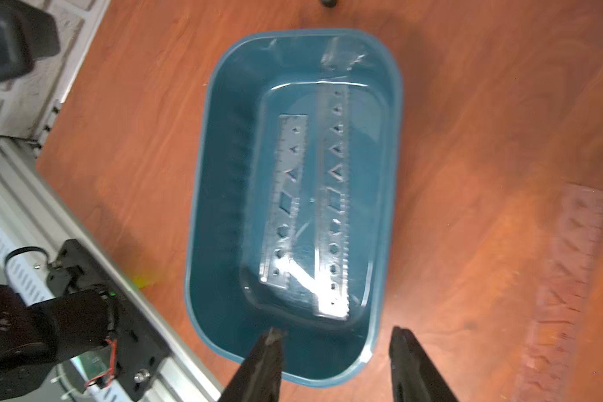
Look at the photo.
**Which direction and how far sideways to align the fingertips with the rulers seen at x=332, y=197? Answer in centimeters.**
left 1.2 centimetres

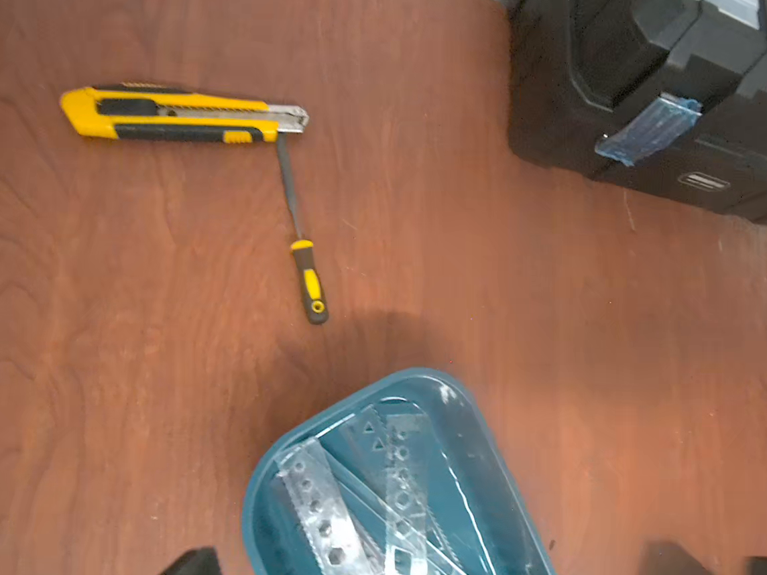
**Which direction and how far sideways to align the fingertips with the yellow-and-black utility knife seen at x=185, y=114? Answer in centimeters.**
left 18.0 centimetres

